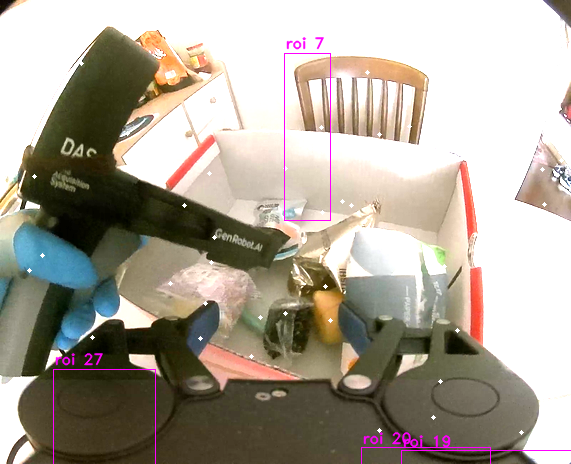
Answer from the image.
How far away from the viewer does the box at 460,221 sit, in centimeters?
17.4 cm.
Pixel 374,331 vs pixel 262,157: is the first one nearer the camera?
Yep.
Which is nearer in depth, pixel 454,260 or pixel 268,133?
Pixel 454,260.
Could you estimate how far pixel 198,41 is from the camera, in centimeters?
72.8 cm.
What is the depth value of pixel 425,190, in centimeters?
22.4 cm.
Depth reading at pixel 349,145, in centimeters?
22.4 cm.
